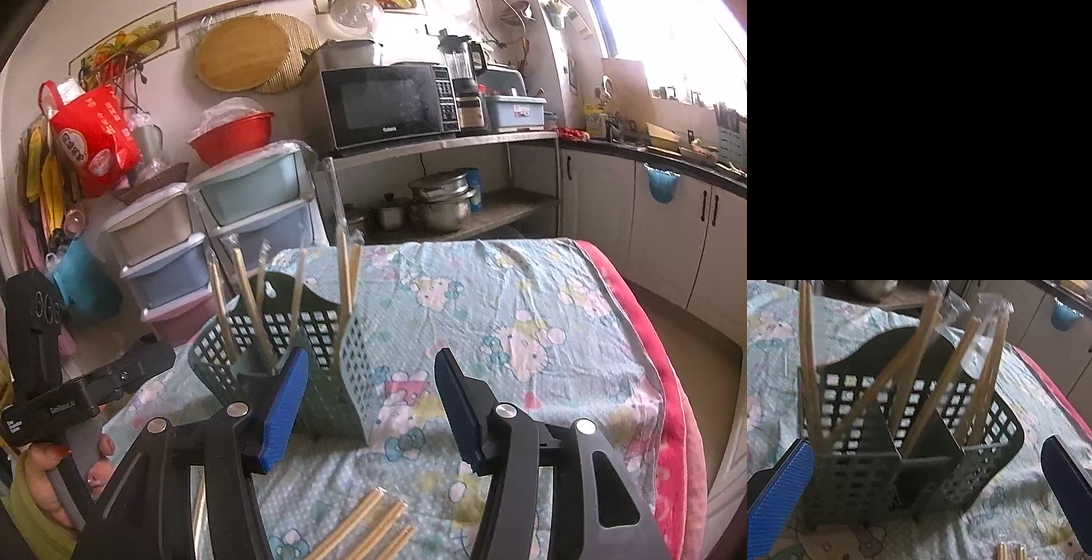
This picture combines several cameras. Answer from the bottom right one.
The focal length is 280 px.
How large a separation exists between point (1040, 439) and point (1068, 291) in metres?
1.235

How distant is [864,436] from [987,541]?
0.543ft

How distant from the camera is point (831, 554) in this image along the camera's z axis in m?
0.208

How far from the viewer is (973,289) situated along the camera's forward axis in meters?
1.485

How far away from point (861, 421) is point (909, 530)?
11.2 centimetres

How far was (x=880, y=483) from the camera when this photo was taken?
195mm

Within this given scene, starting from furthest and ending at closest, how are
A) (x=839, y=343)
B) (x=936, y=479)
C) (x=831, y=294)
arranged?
1. (x=831, y=294)
2. (x=839, y=343)
3. (x=936, y=479)

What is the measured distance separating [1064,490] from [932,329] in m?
0.134

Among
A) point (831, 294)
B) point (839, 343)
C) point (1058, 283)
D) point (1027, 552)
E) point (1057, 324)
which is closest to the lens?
point (1027, 552)

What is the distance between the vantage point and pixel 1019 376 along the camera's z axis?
59.4 cm

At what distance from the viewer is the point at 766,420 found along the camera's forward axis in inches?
10.86

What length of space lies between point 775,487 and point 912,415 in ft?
0.593

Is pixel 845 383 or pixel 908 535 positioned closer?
pixel 845 383

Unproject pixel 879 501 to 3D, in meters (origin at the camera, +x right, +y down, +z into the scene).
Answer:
(-0.031, 0.065, 0.215)

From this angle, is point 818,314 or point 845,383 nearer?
point 845,383

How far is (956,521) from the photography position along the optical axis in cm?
27.6

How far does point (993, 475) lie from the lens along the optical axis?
253 millimetres

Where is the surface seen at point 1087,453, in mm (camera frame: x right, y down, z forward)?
(303, 73, 447)

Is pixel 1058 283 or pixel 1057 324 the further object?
pixel 1058 283

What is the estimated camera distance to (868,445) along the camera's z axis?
0.232 m

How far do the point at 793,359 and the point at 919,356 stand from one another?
255 millimetres

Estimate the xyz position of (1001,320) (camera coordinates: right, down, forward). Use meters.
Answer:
(0.074, -0.087, 0.233)

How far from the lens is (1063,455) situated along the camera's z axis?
0.095m
